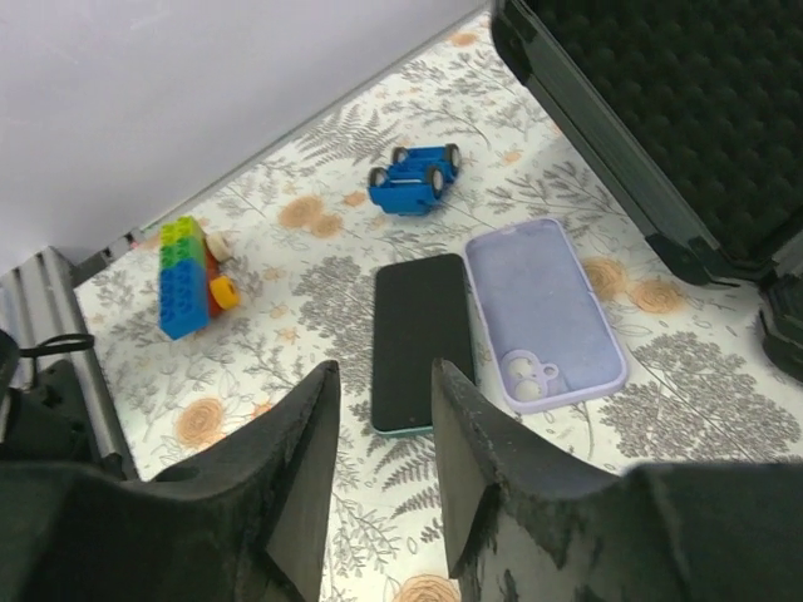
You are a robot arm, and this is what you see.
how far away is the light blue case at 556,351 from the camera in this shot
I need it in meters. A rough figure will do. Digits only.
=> 0.34
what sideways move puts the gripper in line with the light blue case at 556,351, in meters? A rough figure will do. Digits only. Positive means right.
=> 0.11
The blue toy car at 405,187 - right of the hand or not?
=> yes
